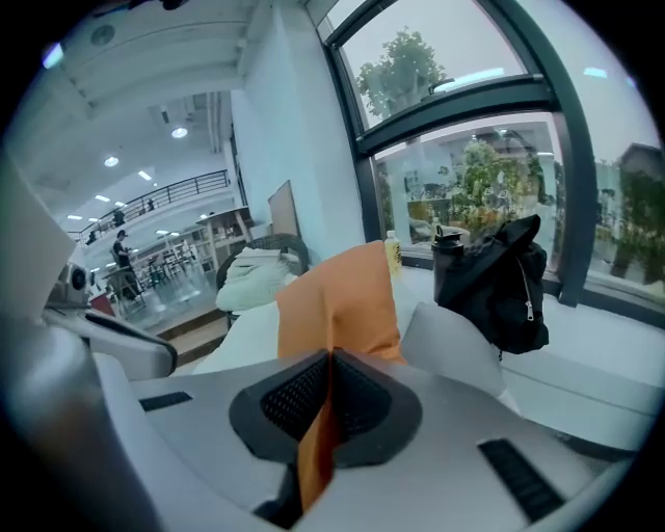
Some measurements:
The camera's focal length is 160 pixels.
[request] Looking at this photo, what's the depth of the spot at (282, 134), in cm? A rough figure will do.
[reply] 76 centimetres
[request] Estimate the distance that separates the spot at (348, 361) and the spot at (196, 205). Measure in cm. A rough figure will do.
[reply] 757 centimetres
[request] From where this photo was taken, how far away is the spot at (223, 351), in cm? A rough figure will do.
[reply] 44 centimetres
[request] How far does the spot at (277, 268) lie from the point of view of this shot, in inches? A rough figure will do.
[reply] 26 inches
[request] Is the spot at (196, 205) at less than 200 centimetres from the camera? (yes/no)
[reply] no
